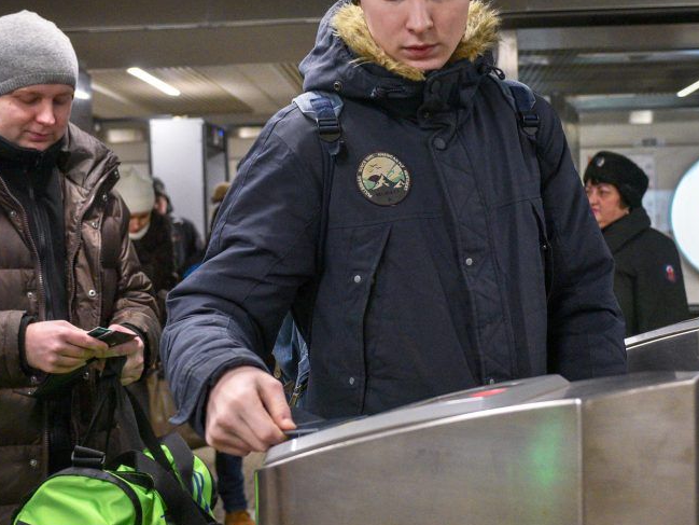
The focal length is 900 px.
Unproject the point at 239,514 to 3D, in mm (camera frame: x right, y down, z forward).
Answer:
(-506, 1162, 4181)

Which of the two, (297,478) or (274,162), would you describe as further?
(274,162)

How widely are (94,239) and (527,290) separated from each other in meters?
1.06

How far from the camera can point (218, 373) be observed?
926mm

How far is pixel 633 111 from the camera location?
5127mm

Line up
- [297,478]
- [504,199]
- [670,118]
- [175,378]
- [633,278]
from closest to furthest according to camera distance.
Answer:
[297,478]
[175,378]
[504,199]
[633,278]
[670,118]

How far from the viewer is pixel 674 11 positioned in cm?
460

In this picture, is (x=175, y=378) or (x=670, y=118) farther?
(x=670, y=118)

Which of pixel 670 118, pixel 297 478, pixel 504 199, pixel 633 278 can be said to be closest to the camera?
pixel 297 478

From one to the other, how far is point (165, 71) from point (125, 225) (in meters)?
6.59

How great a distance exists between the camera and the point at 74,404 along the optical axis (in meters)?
1.82

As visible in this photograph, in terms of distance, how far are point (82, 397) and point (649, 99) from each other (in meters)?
4.17

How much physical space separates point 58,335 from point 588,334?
3.13 ft

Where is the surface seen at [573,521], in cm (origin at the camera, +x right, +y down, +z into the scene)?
(17, 19, 67)

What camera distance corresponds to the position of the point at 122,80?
8708 millimetres

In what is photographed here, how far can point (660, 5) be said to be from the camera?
4.55 metres

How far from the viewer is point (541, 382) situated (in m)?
0.83

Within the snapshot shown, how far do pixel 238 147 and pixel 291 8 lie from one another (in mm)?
7966

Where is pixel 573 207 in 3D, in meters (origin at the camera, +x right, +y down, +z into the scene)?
(0.32, -0.08, 1.28)

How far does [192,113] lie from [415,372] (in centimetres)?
1071

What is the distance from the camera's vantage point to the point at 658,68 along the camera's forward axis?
4992mm

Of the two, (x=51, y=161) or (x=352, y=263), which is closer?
(x=352, y=263)

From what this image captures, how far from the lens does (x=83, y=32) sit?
4950 millimetres
